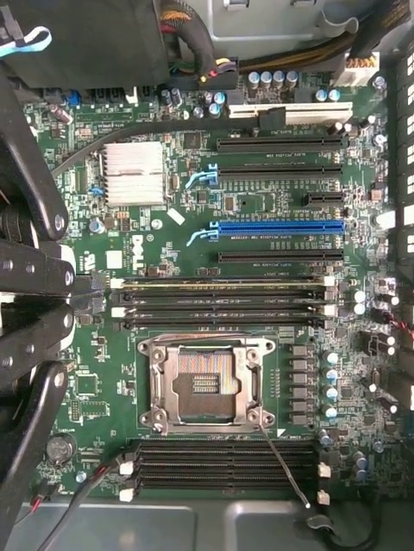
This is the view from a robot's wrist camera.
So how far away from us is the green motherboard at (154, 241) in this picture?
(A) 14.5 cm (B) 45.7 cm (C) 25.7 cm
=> C
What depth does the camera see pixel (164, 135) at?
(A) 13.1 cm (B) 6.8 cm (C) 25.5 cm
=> C
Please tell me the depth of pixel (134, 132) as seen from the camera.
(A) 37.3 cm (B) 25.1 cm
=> B
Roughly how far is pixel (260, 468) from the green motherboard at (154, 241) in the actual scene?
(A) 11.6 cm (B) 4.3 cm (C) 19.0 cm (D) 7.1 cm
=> C
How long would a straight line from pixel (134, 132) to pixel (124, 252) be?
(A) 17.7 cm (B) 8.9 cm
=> B
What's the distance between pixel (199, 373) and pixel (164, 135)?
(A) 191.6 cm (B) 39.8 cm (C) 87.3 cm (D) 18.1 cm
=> D
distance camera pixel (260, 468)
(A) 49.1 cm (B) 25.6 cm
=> B
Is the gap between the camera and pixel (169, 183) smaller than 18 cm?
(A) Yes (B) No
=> B
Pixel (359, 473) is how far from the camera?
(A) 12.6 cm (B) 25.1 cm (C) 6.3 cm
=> B
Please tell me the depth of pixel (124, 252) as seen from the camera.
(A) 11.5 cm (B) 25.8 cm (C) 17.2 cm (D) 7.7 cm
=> B
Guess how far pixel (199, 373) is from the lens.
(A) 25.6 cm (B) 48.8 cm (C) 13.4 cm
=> A
